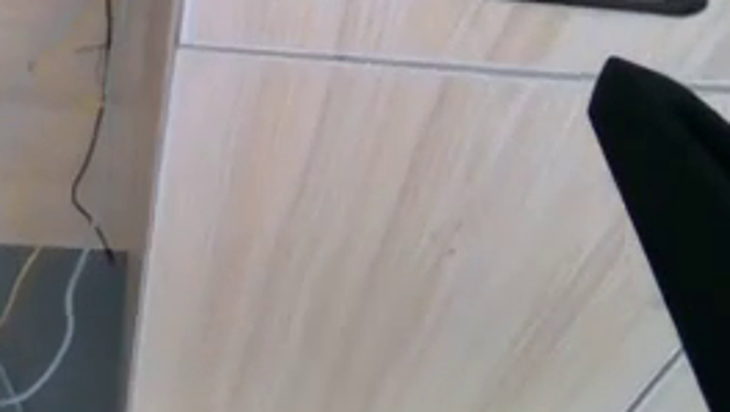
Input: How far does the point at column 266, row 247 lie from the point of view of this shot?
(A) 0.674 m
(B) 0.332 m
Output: A
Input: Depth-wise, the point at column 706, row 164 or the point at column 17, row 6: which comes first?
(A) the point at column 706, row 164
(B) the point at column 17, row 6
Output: A
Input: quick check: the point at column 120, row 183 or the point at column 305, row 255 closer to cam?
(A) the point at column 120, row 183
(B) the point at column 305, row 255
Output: B
